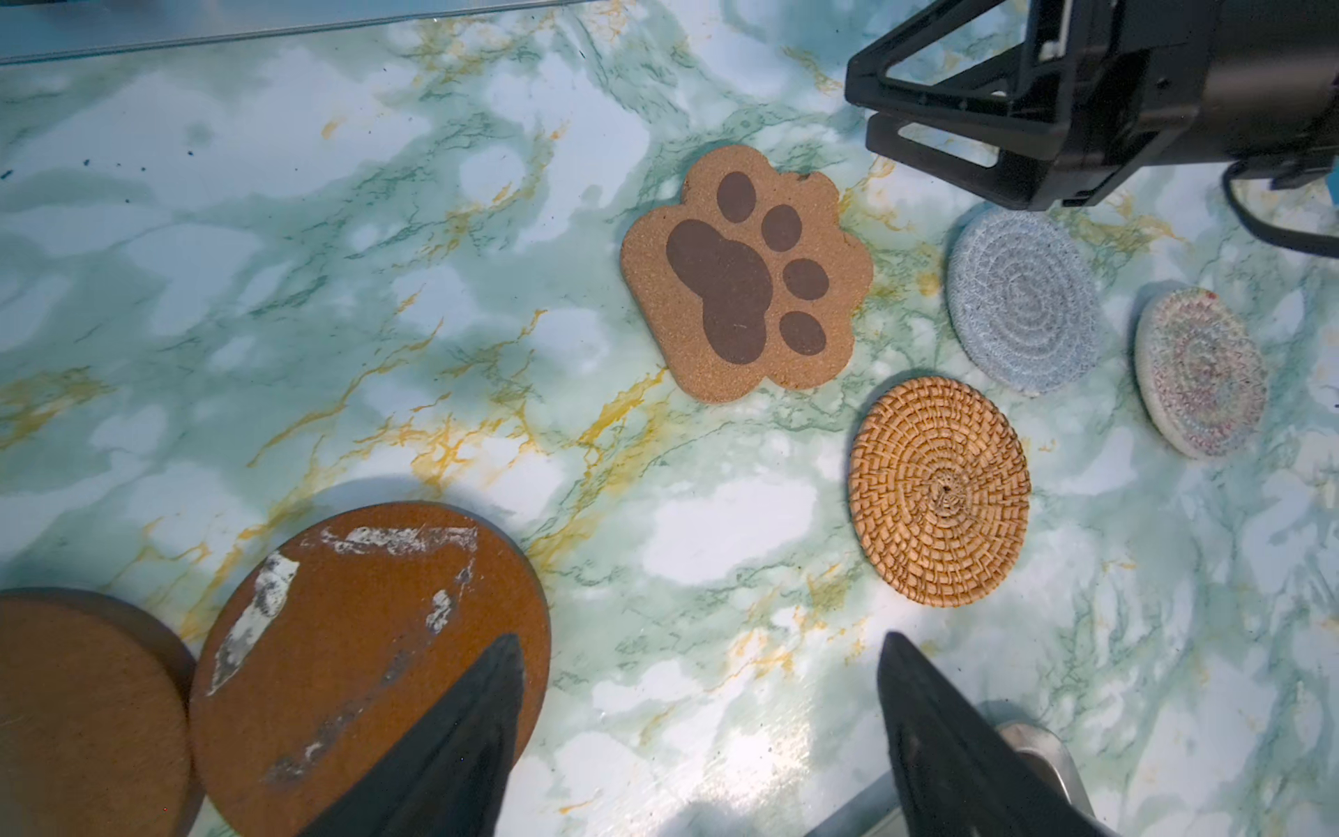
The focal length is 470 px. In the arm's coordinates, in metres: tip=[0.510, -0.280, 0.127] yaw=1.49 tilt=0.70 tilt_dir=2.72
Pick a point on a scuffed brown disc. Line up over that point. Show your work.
Scuffed brown disc: at (361, 653)
Spot straight below the gripper: (625, 567)
Gap right in the image ≈ -0.092 m
Gap up in the image ≈ -0.021 m
Image right, in the arm's axes = (cos(yaw), sin(yaw)) = (cos(1.49), sin(1.49)) = (0.081, 0.997)
Image up, in the arm's axes = (-sin(yaw), cos(yaw)) = (-0.997, 0.081)
Move = gap right × image right + gap up × image up = -0.092 × (0.081, 0.997) + (-0.021) × (-0.997, 0.081) = (0.013, -0.093) m
Target = tip + move = (0.510, -0.280) + (0.013, -0.093) = (0.523, -0.373) m
Length of the move = √(0.013² + (-0.093)²) = 0.094 m
Lined up to begin with (within 0.02 m)? 0.094 ≥ 0.02, so no
